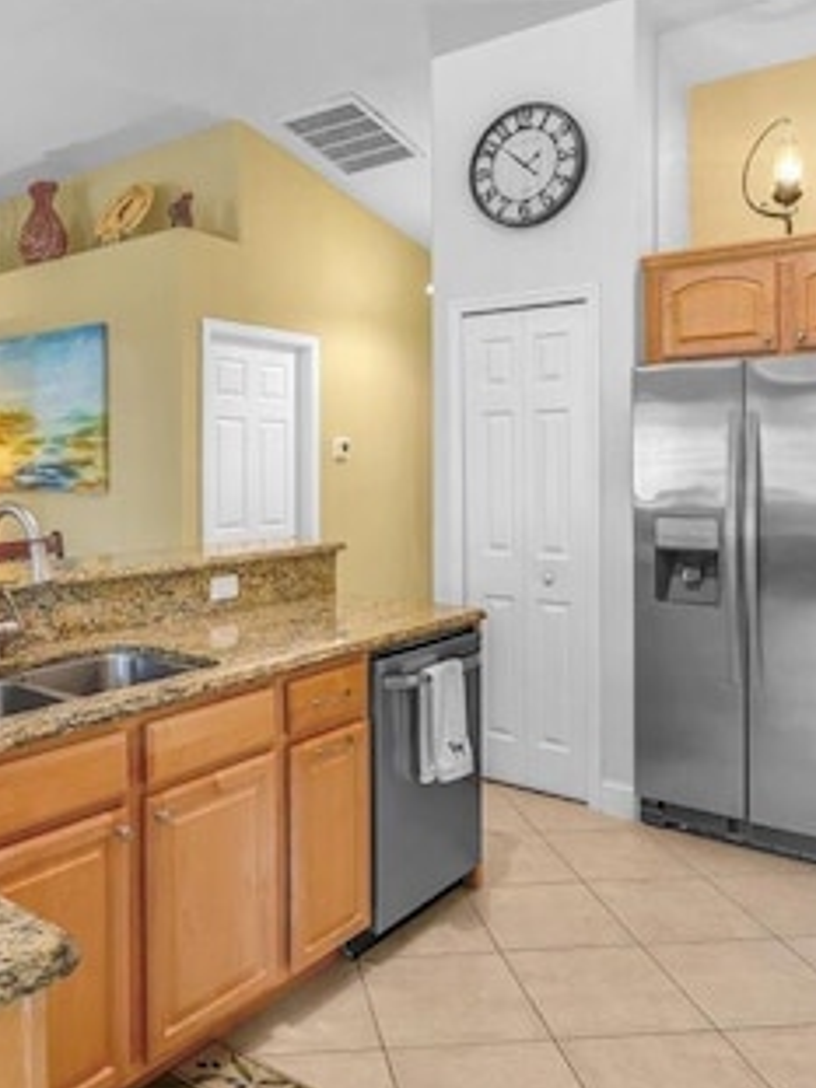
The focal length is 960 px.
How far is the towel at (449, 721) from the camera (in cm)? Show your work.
Endpoints: (445, 659), (447, 784)
Real size ≈ 33.7 cm
Apparent size = √((447 - 445)² + (784 - 659)²) = 125 px
Depth = focal length × real size / apparent size = 960 × 33.7 / 125 = 258.8 cm
